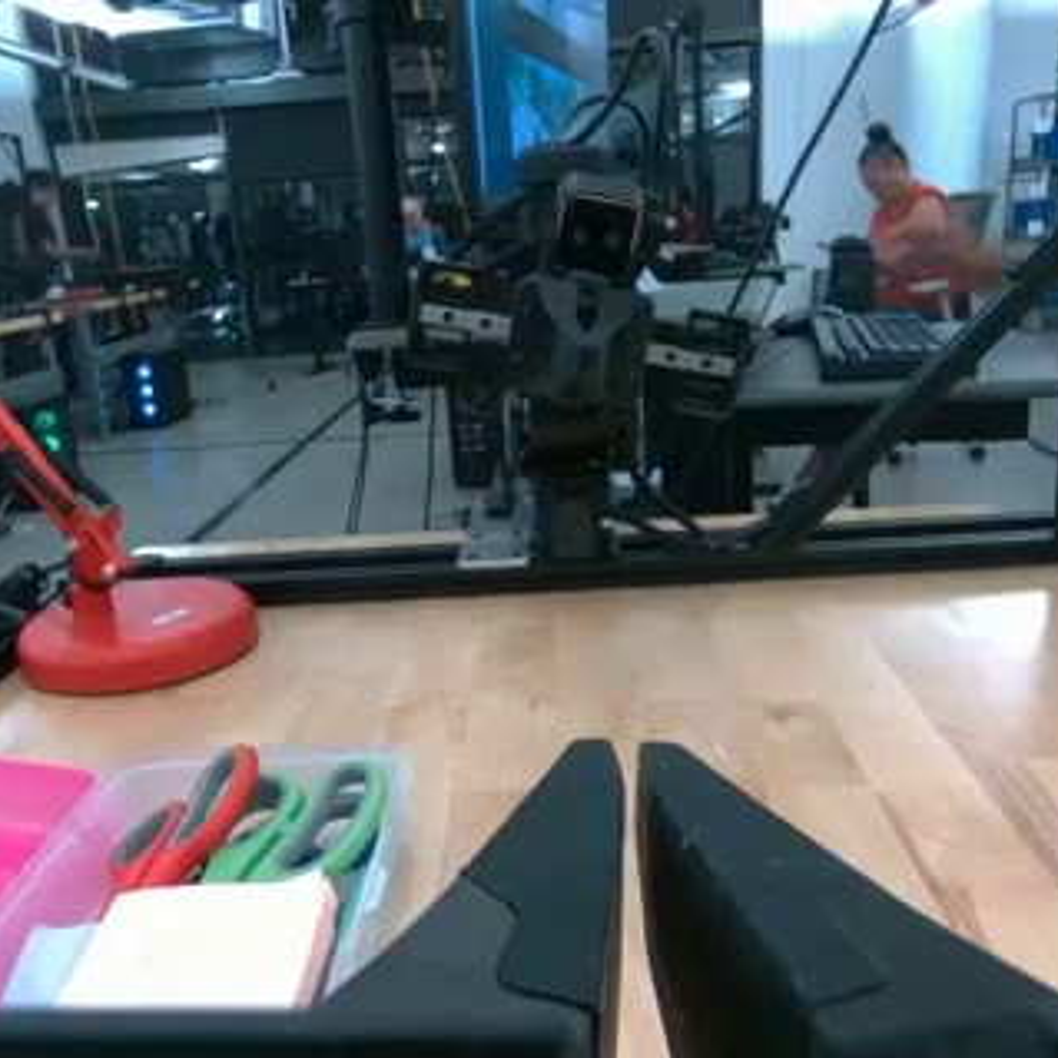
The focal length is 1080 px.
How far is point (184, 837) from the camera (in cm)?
40.1
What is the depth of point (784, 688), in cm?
58.2
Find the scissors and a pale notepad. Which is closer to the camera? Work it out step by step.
Scissors: pixel (160, 857), depth ≈ 39.3 cm
Pale notepad: pixel (210, 943), depth ≈ 33.2 cm
Depths: 33.2 < 39.3
Closer to the camera: pale notepad
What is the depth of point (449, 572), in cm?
76.3
